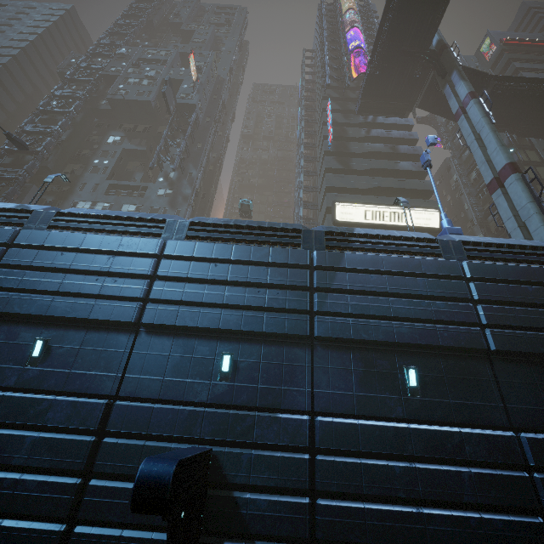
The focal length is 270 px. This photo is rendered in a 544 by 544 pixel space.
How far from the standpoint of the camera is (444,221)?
45.5ft

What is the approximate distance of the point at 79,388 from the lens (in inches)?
331

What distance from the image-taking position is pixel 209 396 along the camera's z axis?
838 cm

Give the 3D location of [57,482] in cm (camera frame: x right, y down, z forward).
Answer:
(-559, 548, 708)

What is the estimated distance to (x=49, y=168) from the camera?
3181cm

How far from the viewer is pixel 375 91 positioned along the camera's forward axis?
1277 inches

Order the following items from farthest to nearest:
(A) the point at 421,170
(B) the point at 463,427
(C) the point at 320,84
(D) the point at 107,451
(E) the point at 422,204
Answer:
(C) the point at 320,84, (A) the point at 421,170, (E) the point at 422,204, (B) the point at 463,427, (D) the point at 107,451

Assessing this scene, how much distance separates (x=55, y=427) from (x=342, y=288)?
32.4 feet

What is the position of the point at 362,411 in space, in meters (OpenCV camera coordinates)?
(2.76, 4.26, 8.29)

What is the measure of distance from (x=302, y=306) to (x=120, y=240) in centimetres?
770

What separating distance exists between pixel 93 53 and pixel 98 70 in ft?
17.8

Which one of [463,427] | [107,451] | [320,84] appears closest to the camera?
[107,451]

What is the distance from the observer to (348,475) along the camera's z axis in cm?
732

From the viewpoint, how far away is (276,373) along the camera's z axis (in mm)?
8773

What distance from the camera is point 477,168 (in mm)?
38469

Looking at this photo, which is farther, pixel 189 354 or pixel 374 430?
pixel 189 354

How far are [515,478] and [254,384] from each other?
755 cm

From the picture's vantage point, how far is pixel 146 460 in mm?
4527

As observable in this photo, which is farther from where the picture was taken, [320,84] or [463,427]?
[320,84]

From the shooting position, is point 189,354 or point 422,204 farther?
point 422,204

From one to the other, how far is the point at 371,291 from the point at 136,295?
8.58m

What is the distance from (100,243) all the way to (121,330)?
12.7 feet

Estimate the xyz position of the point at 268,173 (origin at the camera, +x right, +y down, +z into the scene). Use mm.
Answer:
(-990, -25401, 70375)
